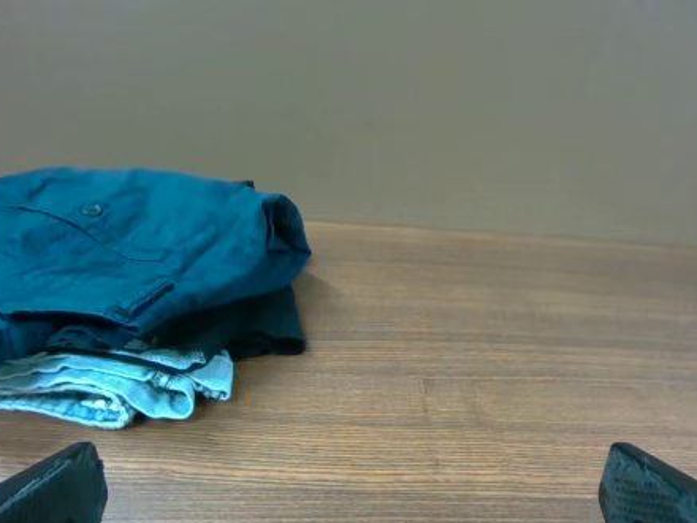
**Question:** Please report the left/right offset of the royal blue garment located at <16, 255> from the gripper. Tell me briefly.
**Answer:** From here, 20.7 cm left.

**Question:** Along the tool's pointing axis, how far past the tip is the royal blue garment located at <16, 255>? Tell me briefly.
**Answer:** 21.5 cm from the fingertips.

